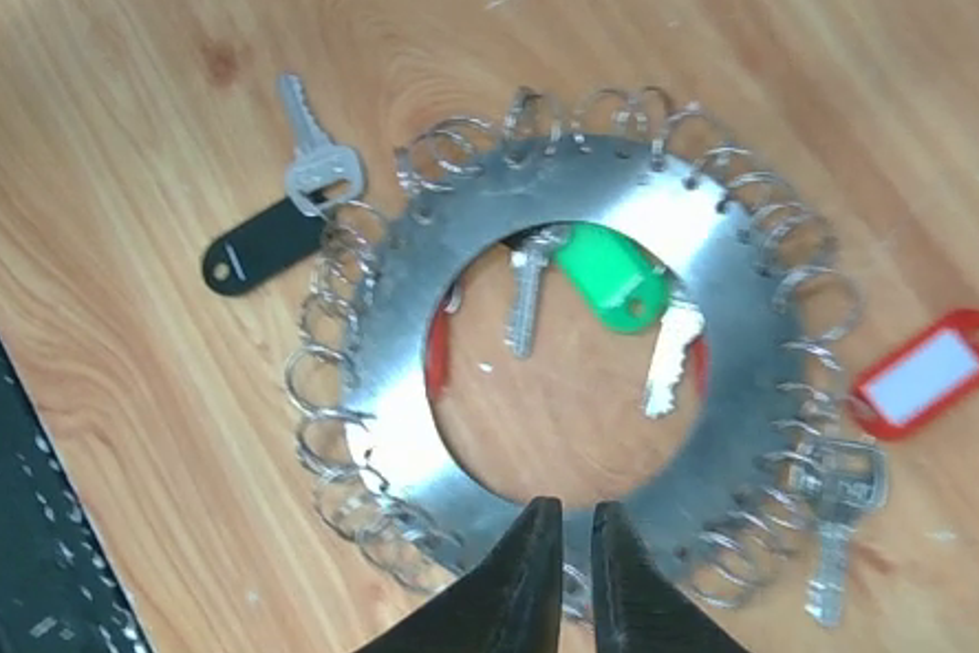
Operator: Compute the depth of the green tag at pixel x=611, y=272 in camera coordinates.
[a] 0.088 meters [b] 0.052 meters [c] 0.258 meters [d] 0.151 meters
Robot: c
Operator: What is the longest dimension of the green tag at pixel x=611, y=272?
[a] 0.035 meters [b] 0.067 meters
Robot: a
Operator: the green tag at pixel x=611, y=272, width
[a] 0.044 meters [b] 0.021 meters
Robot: b
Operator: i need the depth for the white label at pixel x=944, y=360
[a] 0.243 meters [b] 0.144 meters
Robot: a
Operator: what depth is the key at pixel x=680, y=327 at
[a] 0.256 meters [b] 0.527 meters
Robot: a
